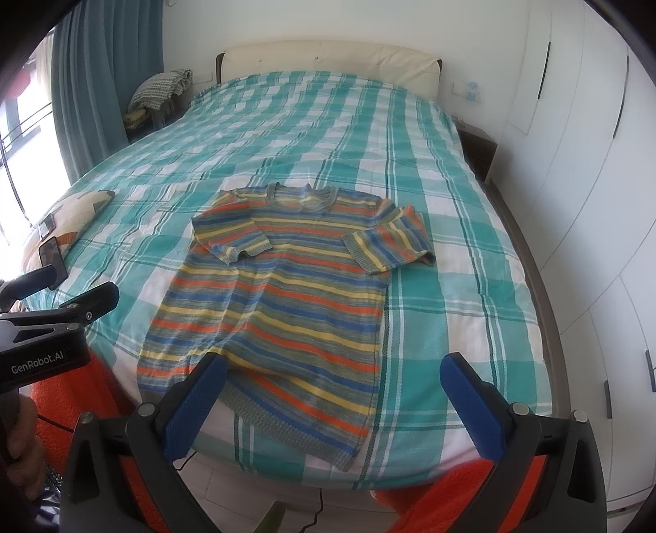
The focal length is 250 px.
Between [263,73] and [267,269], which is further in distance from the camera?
[263,73]

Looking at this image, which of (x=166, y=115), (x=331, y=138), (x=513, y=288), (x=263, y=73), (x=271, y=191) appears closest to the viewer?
(x=513, y=288)

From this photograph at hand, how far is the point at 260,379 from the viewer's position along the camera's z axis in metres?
0.296

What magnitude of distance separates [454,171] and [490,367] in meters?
0.656

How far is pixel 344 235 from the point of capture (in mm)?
477

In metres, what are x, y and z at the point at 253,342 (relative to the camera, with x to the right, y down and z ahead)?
(-0.100, 0.080, 0.308)

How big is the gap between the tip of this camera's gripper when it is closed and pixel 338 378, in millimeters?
196

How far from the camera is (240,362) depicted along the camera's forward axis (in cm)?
28.7

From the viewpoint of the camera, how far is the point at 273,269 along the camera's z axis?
0.408m

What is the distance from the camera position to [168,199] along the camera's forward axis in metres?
0.559

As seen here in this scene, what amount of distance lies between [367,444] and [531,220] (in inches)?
61.39

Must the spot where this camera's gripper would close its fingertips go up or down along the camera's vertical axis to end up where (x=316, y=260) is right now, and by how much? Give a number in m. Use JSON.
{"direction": "up", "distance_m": 0.070}

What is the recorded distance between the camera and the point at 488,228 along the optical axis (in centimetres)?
50.6

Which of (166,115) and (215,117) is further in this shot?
(166,115)

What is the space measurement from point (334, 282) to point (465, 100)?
6.451 feet

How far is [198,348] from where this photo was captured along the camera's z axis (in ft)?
0.950

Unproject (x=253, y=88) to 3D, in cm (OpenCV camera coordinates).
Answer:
(-52.9, -130.5, 130.1)

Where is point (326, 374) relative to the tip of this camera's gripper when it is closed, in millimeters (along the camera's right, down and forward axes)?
(-7, 84, 176)

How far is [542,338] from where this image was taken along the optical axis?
34.21 inches

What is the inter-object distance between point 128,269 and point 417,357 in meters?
0.564

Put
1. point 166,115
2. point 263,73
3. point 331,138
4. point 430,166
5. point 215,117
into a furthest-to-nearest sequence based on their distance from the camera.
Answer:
1. point 166,115
2. point 263,73
3. point 215,117
4. point 331,138
5. point 430,166

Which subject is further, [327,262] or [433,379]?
[327,262]

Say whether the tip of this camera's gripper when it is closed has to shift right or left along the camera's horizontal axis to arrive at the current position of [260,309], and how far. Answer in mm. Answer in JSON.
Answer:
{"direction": "left", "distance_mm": 101}

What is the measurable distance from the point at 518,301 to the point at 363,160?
55.9 centimetres

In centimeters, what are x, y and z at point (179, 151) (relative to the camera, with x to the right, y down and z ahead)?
(-63.0, -53.1, 81.2)

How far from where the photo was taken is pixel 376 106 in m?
1.172

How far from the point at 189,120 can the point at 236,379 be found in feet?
5.745
